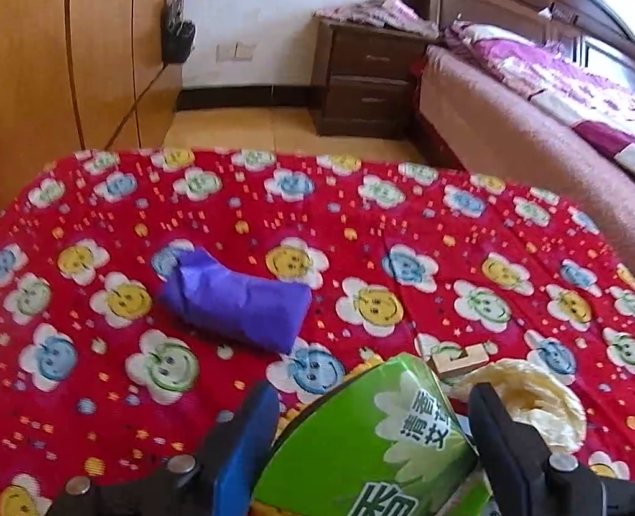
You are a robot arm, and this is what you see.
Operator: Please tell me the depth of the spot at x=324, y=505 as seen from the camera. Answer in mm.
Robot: 80
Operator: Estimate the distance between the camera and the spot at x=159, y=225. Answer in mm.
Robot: 253
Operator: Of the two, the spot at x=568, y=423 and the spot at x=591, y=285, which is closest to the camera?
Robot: spot at x=568, y=423
